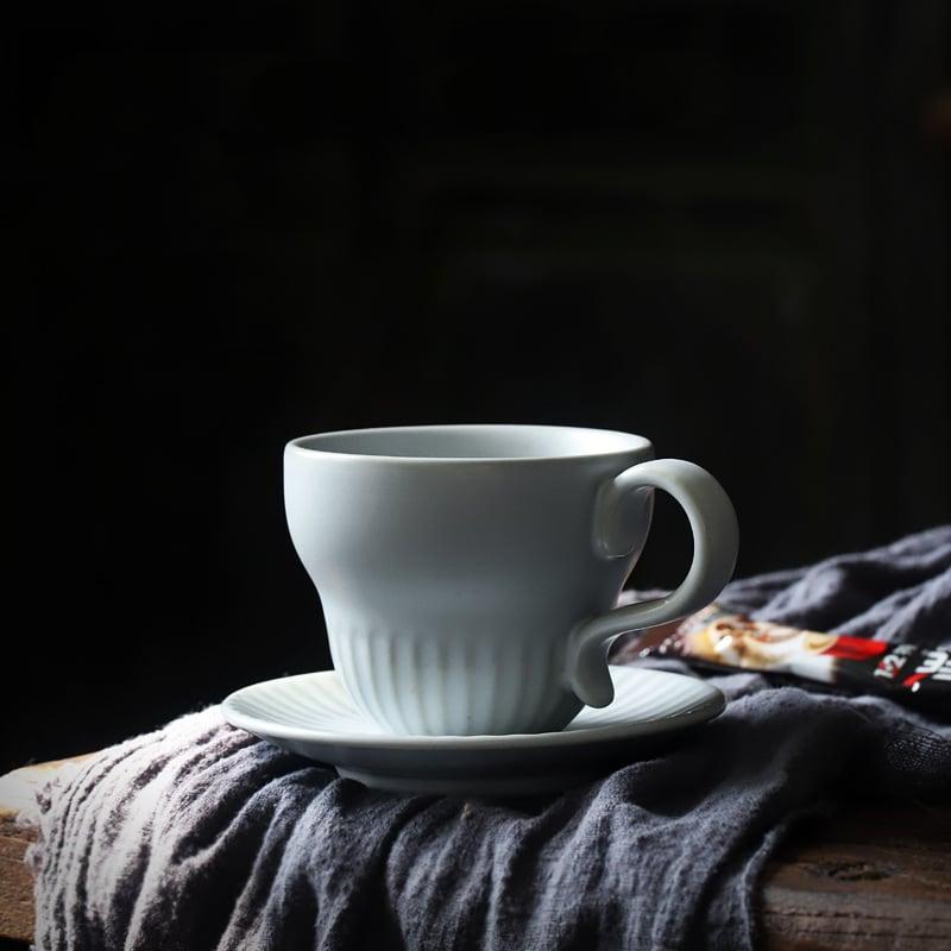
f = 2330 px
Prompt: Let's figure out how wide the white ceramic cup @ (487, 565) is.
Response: 12.2 cm

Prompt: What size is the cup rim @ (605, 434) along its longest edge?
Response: 11.0 cm

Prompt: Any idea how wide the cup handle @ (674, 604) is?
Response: 3.8 cm

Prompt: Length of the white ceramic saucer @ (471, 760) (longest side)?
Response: 13.9 cm

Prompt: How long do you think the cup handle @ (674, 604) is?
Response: 7.5 cm

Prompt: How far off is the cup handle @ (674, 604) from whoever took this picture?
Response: 66.9 cm

